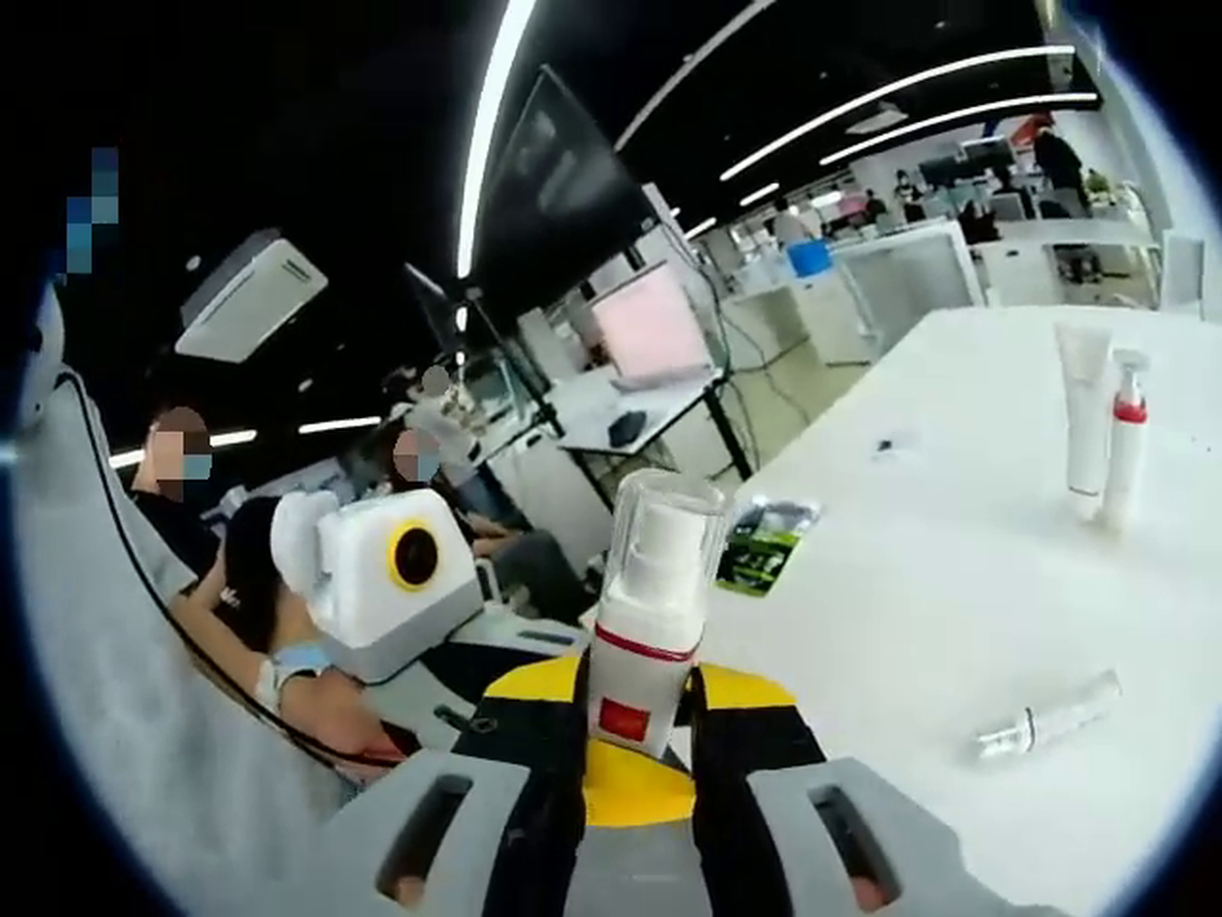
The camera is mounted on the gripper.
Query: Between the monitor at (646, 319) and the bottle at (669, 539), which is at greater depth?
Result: the monitor
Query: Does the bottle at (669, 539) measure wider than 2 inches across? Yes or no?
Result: no
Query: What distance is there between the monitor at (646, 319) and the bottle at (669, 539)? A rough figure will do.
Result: approximately 78 centimeters
